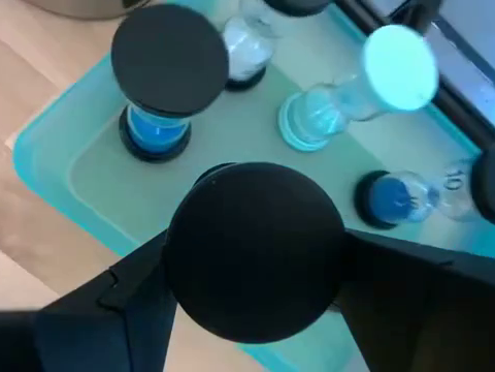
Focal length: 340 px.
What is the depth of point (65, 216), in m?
0.204
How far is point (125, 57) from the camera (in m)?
0.126
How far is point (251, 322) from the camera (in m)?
0.080
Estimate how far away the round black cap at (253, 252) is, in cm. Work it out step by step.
Physical size ≈ 4.4 cm
Opposite edges: (236, 341), (271, 164)
Apparent size = √((271 - 236)² + (341 - 164)²) = 180 px
Depth = focal length × physical size / apparent size = 340 × 4.4 / 180 = 8.3 cm
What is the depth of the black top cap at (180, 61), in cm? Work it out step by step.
Physical size ≈ 4.4 cm
Opposite edges: (112, 61), (227, 61)
Apparent size = 227 - 112 = 115 px
Depth = focal length × physical size / apparent size = 340 × 4.4 / 115 = 13.0 cm
